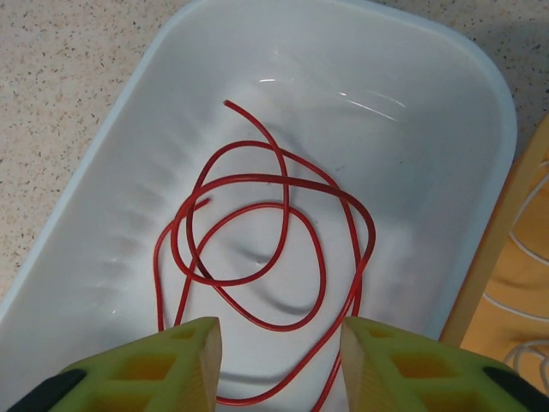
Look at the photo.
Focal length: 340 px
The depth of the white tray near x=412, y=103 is seventeen centimetres.
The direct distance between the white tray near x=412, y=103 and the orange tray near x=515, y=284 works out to ten centimetres.
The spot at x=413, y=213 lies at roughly eighteen centimetres from the camera.
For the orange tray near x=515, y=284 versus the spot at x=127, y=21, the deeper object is the spot at x=127, y=21.
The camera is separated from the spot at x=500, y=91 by twelve centimetres.
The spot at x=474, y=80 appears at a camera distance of thirteen centimetres.
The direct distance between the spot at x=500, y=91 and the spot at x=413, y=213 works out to seven centimetres.
